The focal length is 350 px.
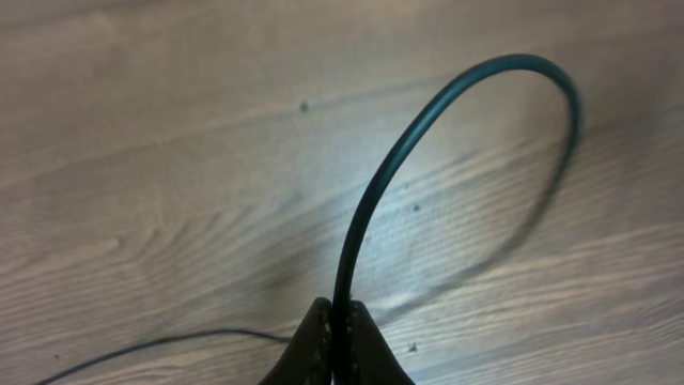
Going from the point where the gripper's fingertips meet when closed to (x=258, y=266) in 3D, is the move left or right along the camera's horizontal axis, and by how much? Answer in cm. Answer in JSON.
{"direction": "left", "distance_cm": 8.3}

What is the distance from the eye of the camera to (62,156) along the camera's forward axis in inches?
14.05

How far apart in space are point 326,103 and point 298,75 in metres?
0.04

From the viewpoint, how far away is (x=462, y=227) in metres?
0.36

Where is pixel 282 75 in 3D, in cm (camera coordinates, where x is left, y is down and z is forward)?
(6.6, -12.9, 38.0)

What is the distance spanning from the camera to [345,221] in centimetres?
35.4

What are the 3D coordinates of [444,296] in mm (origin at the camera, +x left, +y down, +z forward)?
(-100, 103, 344)

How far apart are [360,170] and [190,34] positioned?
24.4 cm

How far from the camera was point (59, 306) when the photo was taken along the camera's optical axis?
33.1 cm

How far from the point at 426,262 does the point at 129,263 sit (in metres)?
0.29

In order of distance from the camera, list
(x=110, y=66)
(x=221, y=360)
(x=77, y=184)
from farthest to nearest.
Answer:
(x=110, y=66), (x=77, y=184), (x=221, y=360)

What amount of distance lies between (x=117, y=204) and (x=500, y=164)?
1.314ft

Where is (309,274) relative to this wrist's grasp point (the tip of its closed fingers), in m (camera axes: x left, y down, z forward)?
(0.033, 0.046, 0.249)

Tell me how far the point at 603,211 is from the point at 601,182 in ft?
0.10

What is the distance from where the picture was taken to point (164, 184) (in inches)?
13.98

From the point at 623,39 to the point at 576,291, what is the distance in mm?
298

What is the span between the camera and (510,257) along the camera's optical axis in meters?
0.35

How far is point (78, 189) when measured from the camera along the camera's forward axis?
1.153ft

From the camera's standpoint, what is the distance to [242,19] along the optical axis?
390 mm

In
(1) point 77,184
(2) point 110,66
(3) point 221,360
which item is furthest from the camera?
(2) point 110,66

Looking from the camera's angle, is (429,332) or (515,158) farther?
(515,158)

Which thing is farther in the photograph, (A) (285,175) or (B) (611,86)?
(B) (611,86)

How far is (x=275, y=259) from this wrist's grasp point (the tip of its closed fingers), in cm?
26.1

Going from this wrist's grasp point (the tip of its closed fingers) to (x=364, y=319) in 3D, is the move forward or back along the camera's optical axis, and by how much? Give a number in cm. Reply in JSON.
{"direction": "back", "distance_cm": 1.7}

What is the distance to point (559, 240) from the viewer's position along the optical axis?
1.172 feet

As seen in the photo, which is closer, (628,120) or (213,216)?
(213,216)

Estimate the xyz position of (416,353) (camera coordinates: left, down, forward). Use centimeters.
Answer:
(-7.0, 15.5, 33.4)
